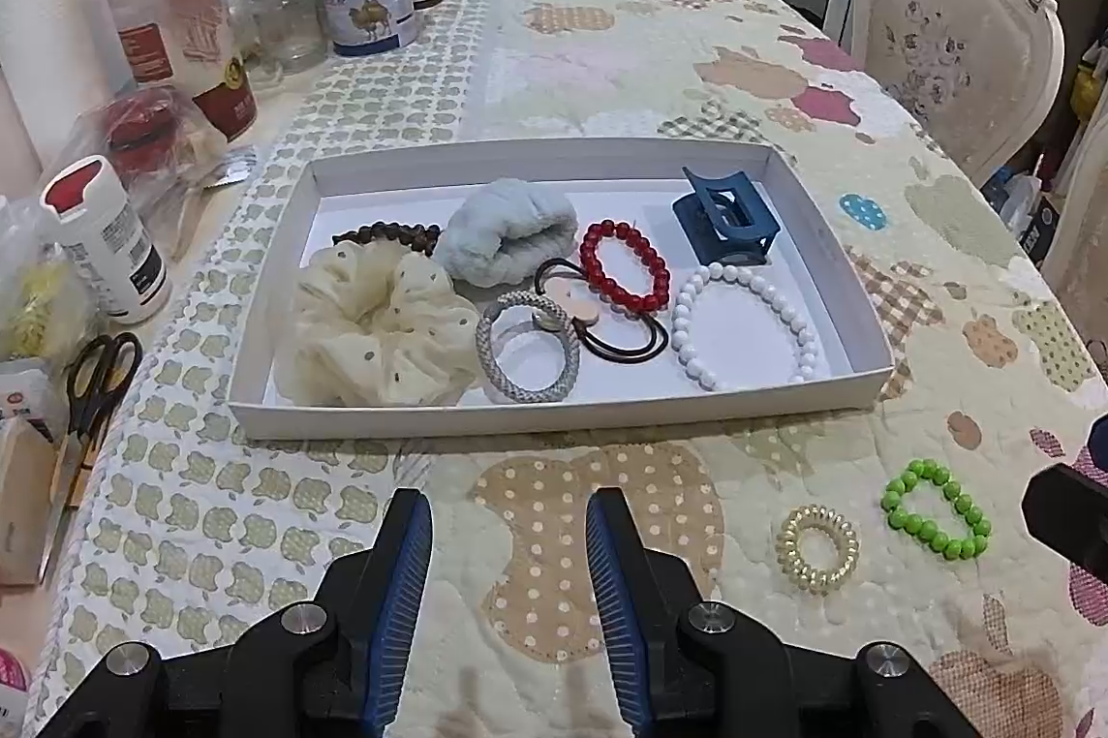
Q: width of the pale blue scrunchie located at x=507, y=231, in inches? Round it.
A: It's about 2in across.
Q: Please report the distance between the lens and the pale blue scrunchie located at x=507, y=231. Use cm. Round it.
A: The pale blue scrunchie located at x=507, y=231 sits about 31cm away.
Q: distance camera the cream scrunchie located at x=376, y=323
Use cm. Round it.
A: It's 30cm away.
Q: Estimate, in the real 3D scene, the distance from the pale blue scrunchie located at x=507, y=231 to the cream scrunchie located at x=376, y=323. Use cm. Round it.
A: I get 8cm.
